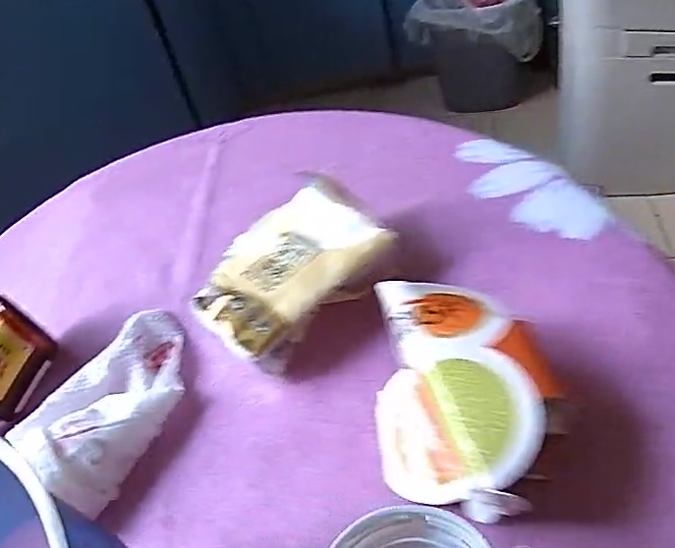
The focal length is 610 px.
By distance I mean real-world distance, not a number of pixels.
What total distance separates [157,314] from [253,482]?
0.104 meters

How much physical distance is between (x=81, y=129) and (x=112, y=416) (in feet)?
3.080

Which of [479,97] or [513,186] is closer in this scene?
[513,186]

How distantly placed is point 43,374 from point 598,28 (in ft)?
3.264

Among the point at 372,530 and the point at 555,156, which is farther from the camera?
the point at 555,156

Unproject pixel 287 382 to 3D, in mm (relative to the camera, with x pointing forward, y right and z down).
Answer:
(226, -19, 40)

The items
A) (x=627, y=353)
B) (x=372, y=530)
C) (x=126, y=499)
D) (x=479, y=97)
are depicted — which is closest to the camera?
(x=372, y=530)

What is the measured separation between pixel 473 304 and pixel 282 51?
165.3cm

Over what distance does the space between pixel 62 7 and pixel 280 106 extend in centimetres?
90.3

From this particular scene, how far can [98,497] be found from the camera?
0.205m

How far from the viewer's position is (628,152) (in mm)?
1079

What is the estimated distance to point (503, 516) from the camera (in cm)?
16.4

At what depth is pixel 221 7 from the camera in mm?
1588

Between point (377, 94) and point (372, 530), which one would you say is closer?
point (372, 530)

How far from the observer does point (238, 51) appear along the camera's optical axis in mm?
1690

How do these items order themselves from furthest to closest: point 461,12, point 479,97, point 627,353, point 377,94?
1. point 377,94
2. point 479,97
3. point 461,12
4. point 627,353

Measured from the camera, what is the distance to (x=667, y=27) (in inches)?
34.90

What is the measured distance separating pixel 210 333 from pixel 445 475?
5.22 inches

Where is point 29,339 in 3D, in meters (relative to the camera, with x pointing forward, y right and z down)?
(0.254, -0.144, 0.021)

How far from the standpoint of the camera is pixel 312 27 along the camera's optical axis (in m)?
1.617

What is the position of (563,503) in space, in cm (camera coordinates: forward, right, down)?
(16.1, 6.6, 6.7)

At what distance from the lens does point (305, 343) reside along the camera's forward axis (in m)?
0.237

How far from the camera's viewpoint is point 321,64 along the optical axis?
170.0 centimetres
